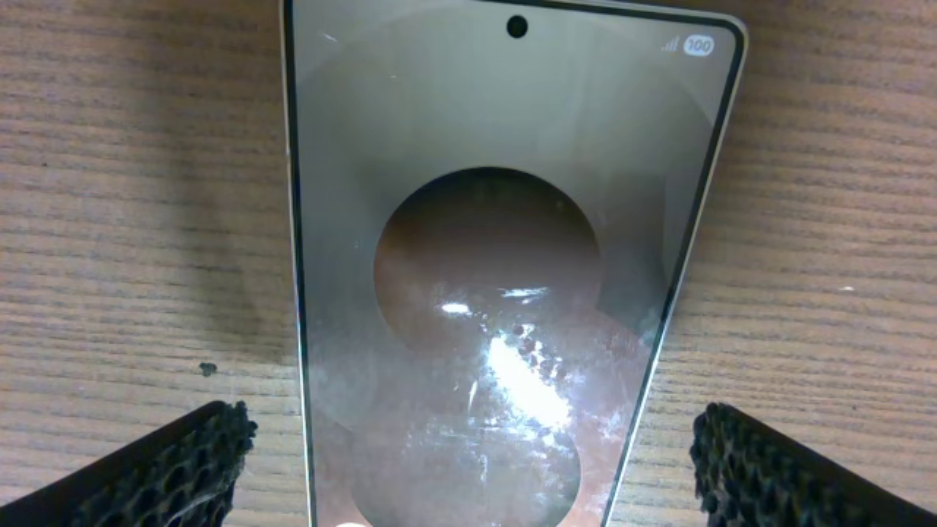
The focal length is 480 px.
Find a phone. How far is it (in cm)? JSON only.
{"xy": [508, 123], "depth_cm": 8.9}
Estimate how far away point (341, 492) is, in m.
0.123
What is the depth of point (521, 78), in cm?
8.6
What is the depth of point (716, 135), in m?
0.093
